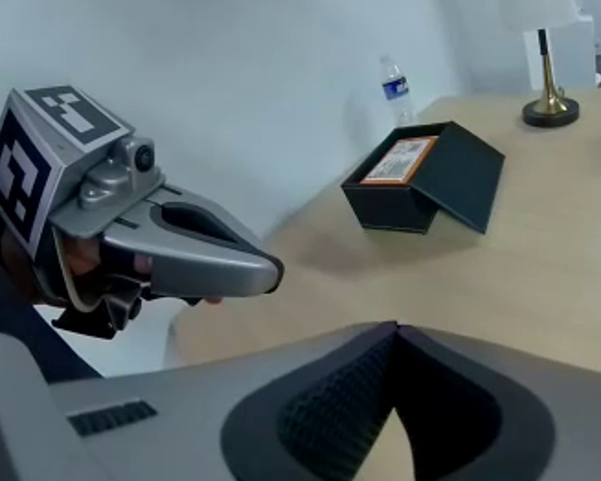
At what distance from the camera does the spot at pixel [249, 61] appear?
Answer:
Roughly 51.3 centimetres from the viewpoint.
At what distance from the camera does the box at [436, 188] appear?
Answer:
Roughly 32.7 centimetres from the viewpoint.
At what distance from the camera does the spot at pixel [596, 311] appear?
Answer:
Roughly 16.3 centimetres from the viewpoint.
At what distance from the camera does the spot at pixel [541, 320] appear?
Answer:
Roughly 19.8 centimetres from the viewpoint.
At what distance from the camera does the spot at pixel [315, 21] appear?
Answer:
Roughly 53.6 centimetres from the viewpoint.
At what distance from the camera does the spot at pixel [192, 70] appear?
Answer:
Roughly 47.7 centimetres from the viewpoint.
